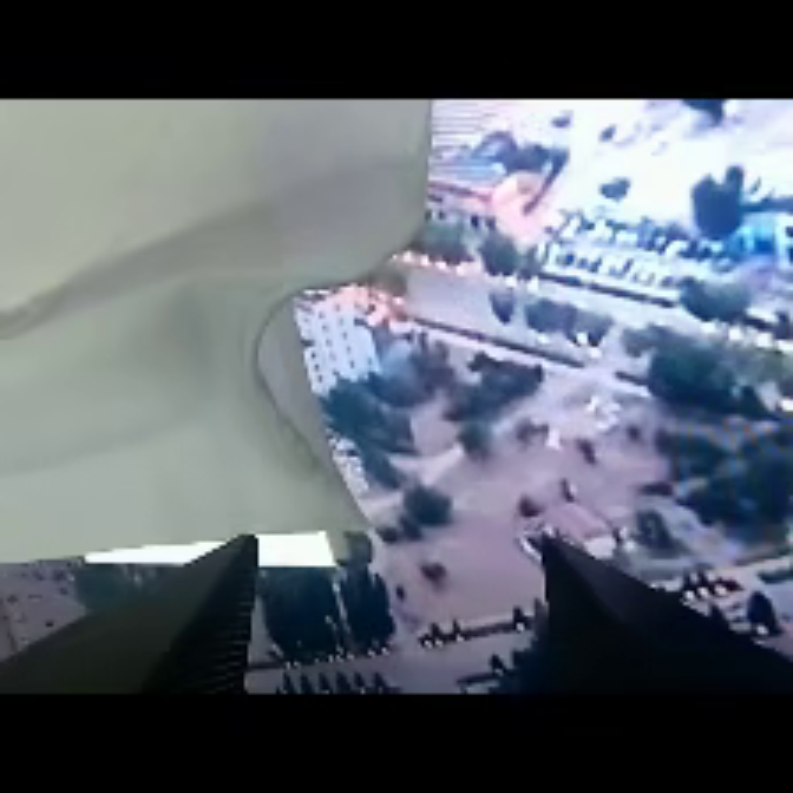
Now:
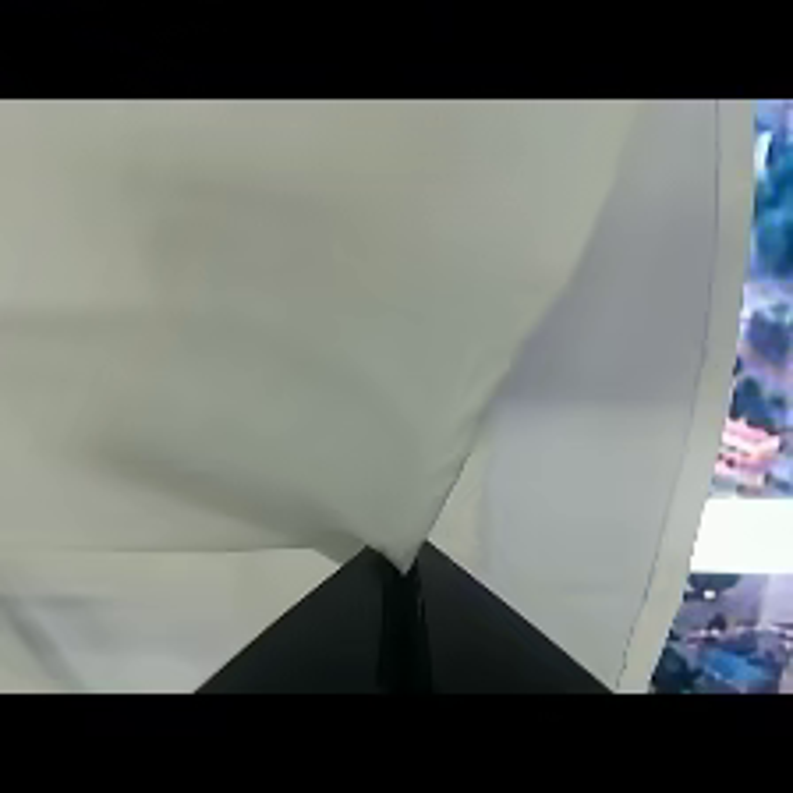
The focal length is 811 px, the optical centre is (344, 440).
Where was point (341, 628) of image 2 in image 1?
on the gripper
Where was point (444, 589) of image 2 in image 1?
on the gripper
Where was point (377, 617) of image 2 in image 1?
on the gripper
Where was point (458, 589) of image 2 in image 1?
on the gripper
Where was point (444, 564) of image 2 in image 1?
on the gripper
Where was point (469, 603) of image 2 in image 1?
on the gripper
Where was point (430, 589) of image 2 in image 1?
on the gripper
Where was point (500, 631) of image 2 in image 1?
on the gripper
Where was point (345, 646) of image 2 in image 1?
on the gripper
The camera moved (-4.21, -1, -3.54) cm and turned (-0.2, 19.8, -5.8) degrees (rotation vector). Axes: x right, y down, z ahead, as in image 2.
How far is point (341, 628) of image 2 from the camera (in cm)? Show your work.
In image 1: it moves with the camera, so can't triangulate
Depth by eye ≈ 11.9 cm
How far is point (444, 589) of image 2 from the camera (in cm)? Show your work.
In image 1: it moves with the camera, so can't triangulate
Depth by eye ≈ 13.5 cm
